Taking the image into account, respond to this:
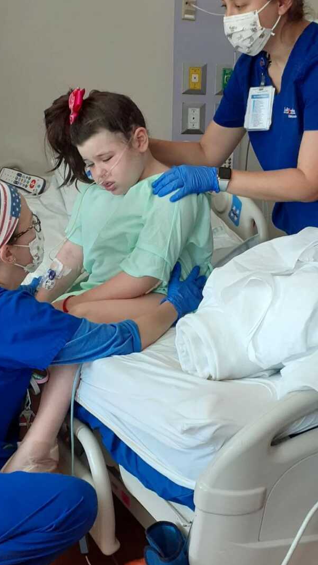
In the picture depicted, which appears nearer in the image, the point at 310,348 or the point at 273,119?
the point at 310,348

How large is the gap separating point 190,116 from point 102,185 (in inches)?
61.6

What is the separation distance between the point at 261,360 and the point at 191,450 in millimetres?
239

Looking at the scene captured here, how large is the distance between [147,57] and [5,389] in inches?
83.7

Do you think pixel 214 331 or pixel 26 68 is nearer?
pixel 214 331

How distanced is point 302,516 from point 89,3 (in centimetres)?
247

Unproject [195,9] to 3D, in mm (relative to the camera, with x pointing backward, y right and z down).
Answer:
(-3250, 161, -1227)

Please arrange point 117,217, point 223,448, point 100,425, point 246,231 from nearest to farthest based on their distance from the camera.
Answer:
point 223,448
point 100,425
point 117,217
point 246,231

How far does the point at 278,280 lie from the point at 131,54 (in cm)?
208

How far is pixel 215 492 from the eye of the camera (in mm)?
1205

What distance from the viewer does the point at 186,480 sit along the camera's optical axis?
129 centimetres

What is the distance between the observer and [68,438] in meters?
1.77

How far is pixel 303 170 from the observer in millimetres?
1812

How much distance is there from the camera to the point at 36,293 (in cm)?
190

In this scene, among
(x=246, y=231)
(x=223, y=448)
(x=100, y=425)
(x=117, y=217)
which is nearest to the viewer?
(x=223, y=448)

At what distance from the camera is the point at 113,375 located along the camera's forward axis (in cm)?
148

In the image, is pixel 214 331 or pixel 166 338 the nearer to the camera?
pixel 214 331

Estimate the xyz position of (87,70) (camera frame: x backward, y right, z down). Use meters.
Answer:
(-3.13, -0.32, -0.93)

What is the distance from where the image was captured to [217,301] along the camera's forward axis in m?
1.51

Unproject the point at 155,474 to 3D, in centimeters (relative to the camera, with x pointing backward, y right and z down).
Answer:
(-140, -1, 39)

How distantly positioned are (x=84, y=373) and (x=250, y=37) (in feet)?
3.22

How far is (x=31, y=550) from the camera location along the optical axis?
1468mm

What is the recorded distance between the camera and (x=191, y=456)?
49.9 inches
